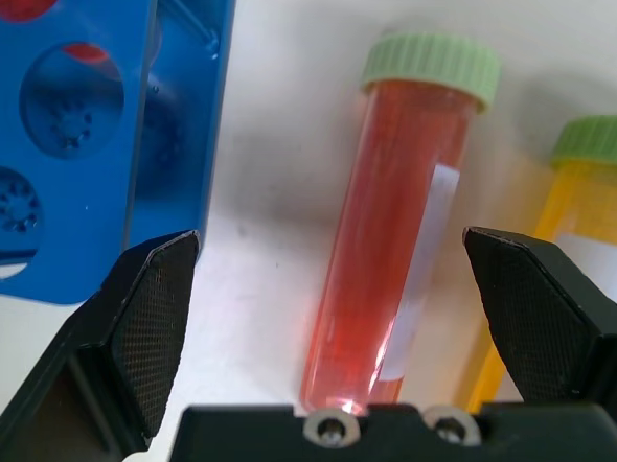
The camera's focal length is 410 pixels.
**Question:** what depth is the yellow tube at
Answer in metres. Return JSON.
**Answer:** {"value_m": 0.104}

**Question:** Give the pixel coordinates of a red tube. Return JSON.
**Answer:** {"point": [390, 244]}

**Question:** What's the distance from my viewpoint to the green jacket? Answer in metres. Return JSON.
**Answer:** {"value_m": null}

